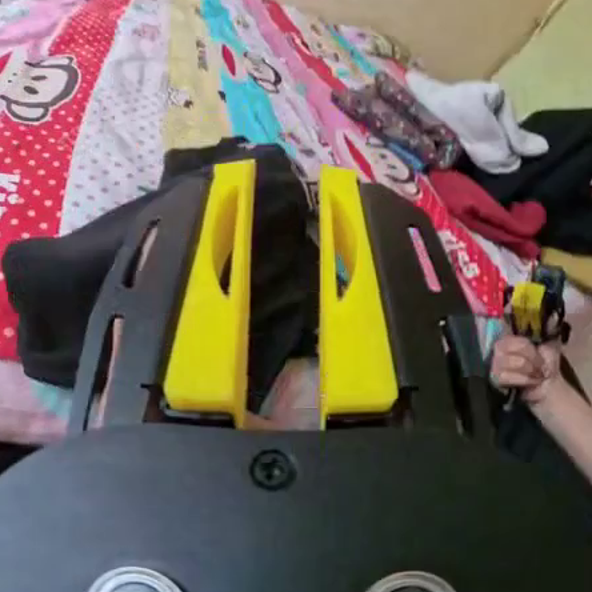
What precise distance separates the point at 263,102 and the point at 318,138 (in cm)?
14.3

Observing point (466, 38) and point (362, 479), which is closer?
point (362, 479)

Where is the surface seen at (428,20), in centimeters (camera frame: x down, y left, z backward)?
(-132.0, -69.4, -146.1)

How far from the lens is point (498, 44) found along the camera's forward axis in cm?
163.7

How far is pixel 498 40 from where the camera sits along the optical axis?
161.6cm

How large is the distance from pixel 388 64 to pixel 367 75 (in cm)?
29.6

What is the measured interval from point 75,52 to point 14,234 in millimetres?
437

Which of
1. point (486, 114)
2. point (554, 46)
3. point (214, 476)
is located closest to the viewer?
point (214, 476)

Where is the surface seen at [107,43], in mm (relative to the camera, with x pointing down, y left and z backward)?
(-470, 382, -567)

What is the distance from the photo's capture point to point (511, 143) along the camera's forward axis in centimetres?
69.9

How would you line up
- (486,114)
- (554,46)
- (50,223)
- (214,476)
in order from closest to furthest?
(214,476)
(50,223)
(486,114)
(554,46)

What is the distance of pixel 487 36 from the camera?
5.200 feet

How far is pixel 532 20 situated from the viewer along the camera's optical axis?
1.528 meters

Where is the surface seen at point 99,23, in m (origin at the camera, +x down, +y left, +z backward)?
(-0.556, 0.439, -0.597)

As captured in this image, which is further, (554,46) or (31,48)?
(554,46)

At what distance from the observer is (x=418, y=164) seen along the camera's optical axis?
824 millimetres

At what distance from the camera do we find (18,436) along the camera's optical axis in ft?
0.873

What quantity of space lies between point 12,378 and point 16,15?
744 mm

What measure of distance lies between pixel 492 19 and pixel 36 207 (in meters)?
2.247

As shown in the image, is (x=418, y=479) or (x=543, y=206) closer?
(x=418, y=479)

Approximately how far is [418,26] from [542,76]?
0.804 metres

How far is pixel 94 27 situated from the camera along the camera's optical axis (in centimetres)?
57.8

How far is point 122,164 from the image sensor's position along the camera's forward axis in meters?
0.430
